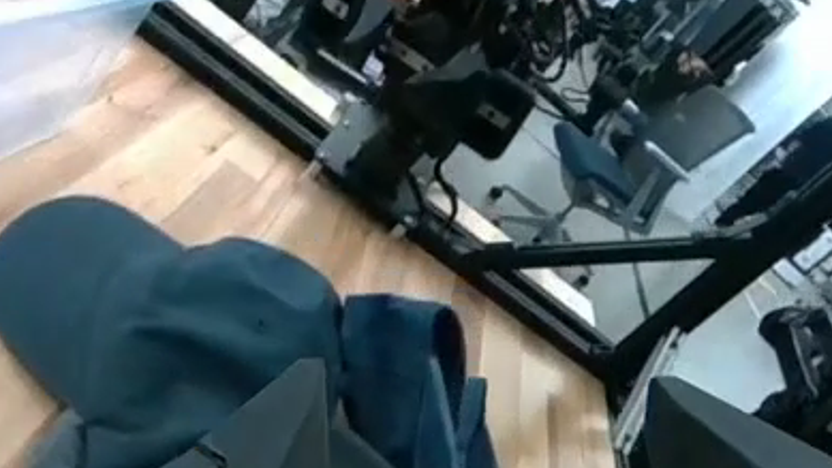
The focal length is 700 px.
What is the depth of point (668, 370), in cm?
79.4
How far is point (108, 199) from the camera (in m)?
0.492
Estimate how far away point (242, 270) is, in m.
0.395
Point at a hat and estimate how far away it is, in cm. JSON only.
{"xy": [152, 325], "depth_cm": 36.2}
